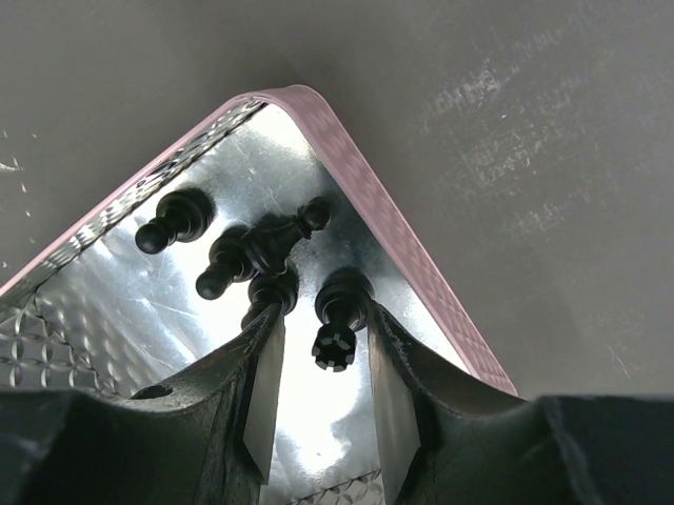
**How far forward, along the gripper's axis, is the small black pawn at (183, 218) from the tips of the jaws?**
Close to 3.0 centimeters.

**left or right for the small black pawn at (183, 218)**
Looks like left.

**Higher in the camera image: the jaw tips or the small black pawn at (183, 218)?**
The small black pawn at (183, 218) is higher in the camera image.

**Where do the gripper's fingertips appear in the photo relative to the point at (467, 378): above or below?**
In the photo, the gripper's fingertips are above the point at (467, 378).

